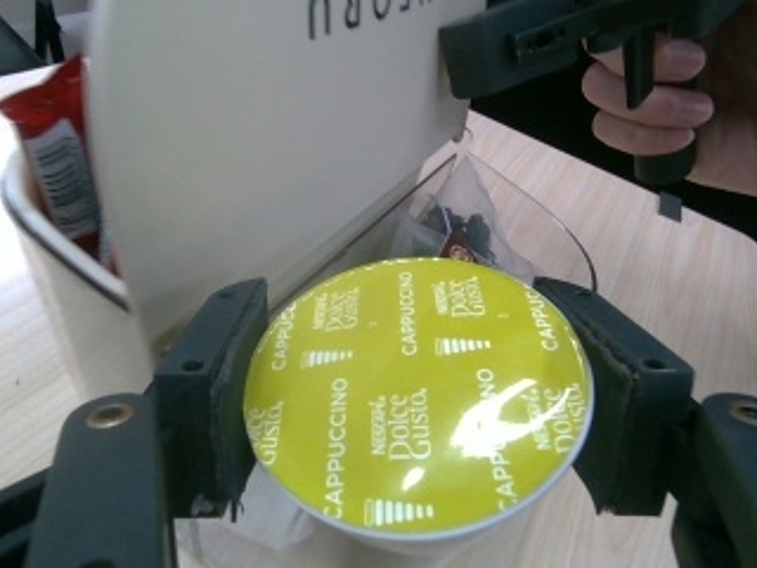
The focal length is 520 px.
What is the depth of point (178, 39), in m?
0.08
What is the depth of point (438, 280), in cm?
8.9
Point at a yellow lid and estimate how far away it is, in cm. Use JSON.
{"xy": [422, 396], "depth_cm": 7.4}
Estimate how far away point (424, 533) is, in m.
0.06
